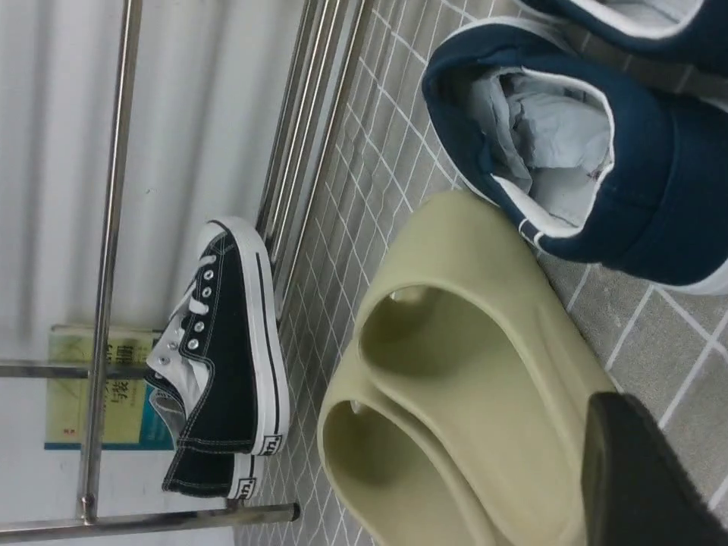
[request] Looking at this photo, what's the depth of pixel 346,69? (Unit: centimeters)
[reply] 71.9
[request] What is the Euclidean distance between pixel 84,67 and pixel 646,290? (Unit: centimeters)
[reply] 63.9
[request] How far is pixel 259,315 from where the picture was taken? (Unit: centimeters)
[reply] 62.6
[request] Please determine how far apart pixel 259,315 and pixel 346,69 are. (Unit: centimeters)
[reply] 27.7
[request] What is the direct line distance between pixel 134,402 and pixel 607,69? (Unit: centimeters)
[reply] 87.2
